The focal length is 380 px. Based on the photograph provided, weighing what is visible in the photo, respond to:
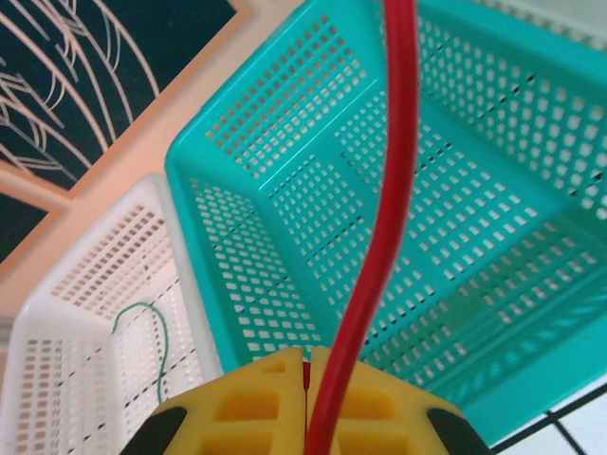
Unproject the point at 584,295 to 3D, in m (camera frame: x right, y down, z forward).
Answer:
(0.171, 0.040, 0.224)

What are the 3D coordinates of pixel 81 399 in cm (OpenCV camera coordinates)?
(-25.1, 19.3, 42.2)

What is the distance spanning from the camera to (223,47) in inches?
16.83

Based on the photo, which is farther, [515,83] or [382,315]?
[382,315]

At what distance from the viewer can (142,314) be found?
1.531ft

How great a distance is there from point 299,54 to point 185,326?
0.308 meters

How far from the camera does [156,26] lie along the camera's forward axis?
1.277 ft

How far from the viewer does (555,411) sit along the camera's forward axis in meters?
0.216

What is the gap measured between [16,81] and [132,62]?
11.4cm

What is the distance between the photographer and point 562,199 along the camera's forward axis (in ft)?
0.817

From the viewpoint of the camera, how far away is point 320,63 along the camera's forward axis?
1.229 feet

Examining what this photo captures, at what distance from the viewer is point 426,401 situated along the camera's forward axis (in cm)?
6.6

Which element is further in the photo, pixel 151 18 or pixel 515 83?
pixel 151 18

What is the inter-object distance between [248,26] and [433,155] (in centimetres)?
26.0

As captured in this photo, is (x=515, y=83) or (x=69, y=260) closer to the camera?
(x=515, y=83)

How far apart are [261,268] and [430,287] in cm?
13.9

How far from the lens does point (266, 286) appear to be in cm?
31.1

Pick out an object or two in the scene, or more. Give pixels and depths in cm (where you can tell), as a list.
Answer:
- white basket (85, 313): 46.7 cm
- red cable (379, 237)
- teal basket (285, 190): 41.1 cm
